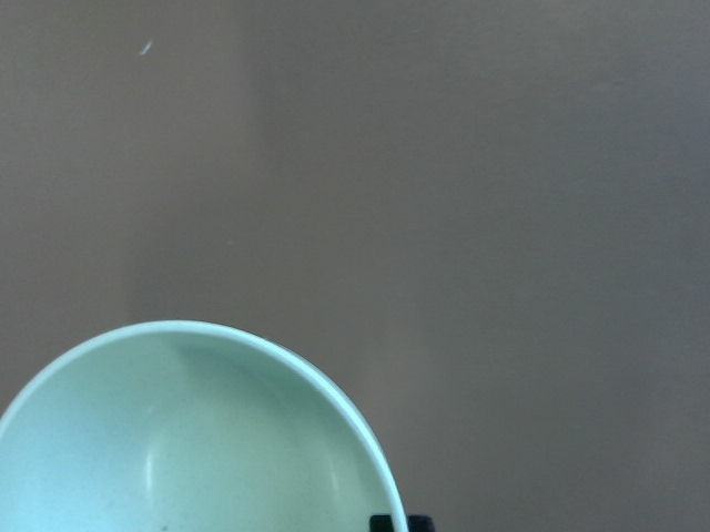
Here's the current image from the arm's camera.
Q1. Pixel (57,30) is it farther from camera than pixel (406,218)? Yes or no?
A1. Yes

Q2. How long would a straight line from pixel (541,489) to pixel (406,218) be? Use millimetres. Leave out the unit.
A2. 144

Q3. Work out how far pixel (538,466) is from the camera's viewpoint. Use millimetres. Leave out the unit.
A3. 242

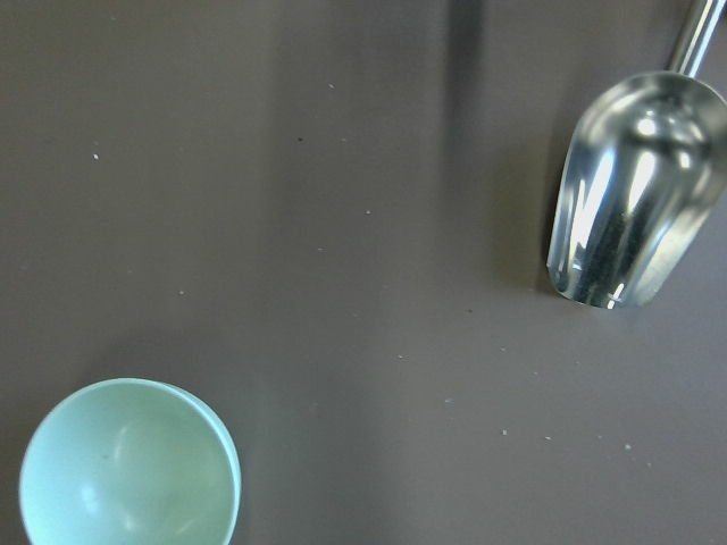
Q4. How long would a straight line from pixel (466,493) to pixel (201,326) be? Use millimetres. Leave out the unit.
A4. 211

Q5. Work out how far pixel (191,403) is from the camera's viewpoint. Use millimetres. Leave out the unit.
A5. 336

